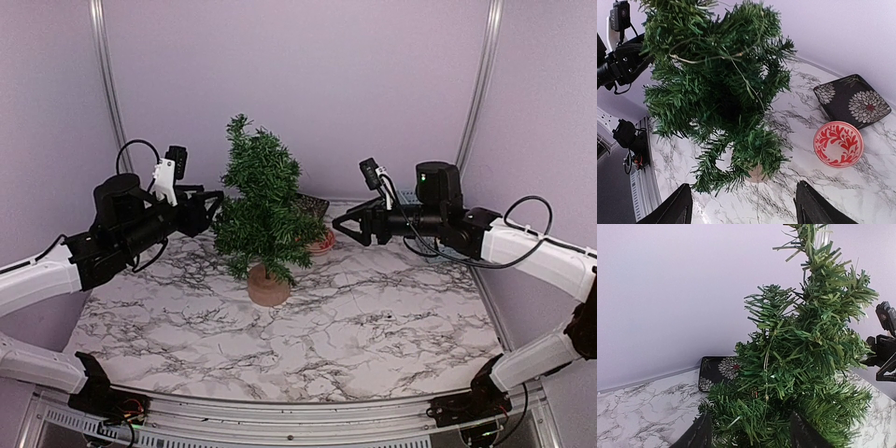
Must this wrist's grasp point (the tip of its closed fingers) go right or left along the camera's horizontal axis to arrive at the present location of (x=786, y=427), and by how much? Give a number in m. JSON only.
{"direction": "right", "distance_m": 0.039}

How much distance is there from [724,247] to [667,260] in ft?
0.63

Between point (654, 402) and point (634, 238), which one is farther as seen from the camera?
point (654, 402)

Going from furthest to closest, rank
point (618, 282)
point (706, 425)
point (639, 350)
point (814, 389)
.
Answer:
point (639, 350)
point (618, 282)
point (814, 389)
point (706, 425)

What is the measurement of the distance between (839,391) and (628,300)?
21.60 inches

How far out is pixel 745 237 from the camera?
482 mm

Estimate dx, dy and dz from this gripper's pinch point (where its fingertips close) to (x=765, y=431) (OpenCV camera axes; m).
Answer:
(0.016, 0.041, 0.049)

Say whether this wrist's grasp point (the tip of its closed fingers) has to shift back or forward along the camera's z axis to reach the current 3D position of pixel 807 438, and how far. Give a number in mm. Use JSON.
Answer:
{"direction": "back", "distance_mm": 32}

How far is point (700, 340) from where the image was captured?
583 mm

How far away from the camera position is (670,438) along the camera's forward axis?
32.8 cm

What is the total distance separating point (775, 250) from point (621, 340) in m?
0.67

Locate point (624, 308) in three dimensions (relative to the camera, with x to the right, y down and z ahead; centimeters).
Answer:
(-38.4, -9.3, 37.2)

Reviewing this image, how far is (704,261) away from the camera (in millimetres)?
454

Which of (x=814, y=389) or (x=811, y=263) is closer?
(x=811, y=263)

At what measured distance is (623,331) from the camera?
1.301ft

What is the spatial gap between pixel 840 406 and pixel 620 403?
597 millimetres

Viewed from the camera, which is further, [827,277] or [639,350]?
[639,350]

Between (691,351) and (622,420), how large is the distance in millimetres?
360

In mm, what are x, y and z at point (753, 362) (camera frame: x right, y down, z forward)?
(3, 21, 137)

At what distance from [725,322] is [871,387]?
0.71 metres

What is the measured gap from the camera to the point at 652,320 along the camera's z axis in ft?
1.46

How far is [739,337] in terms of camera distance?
0.68m

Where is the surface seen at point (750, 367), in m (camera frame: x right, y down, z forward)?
(0.001, 0.025, 0.133)

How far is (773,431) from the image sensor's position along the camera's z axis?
0.15 metres

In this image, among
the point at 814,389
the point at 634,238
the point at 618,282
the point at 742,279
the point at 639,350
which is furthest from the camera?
the point at 742,279

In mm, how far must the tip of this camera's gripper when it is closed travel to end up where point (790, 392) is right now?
77

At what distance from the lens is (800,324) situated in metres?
0.11
